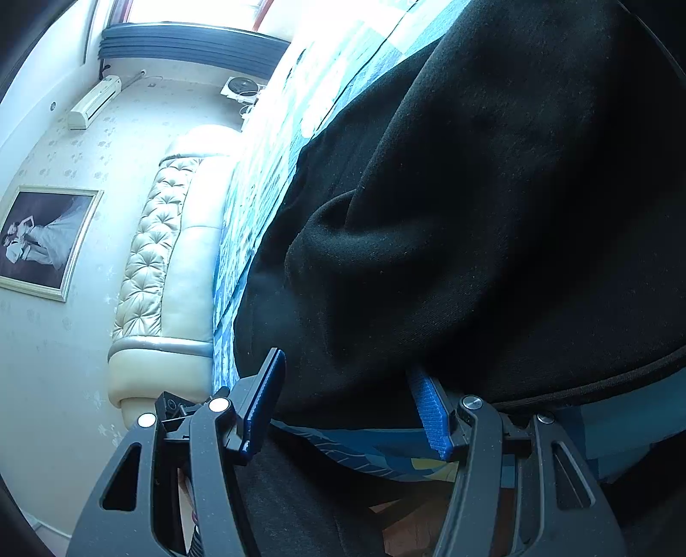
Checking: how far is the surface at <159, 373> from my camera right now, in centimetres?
88.3 centimetres
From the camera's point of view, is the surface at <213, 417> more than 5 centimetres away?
yes
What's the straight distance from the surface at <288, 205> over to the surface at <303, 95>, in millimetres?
306 millimetres
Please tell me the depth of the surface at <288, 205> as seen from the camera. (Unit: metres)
0.243 metres
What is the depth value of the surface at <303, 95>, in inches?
15.1 inches
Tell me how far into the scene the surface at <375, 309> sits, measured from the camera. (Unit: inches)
4.6 inches
